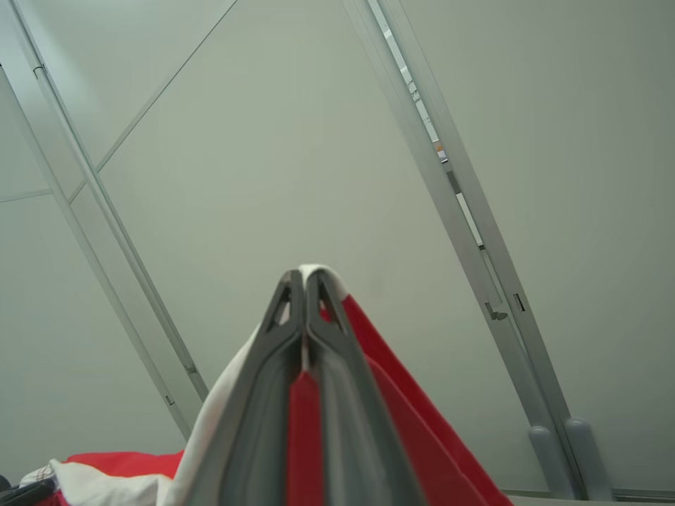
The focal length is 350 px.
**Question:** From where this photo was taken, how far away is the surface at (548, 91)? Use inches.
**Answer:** 19.6 inches

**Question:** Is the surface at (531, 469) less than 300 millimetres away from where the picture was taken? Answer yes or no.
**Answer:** No

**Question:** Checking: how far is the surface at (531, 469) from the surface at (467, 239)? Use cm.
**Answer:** 46.4 centimetres

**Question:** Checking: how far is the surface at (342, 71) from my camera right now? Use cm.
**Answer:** 59.9 centimetres

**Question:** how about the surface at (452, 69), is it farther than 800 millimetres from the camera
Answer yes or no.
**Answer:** No

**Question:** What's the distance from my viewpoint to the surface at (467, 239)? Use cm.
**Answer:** 61.1 centimetres

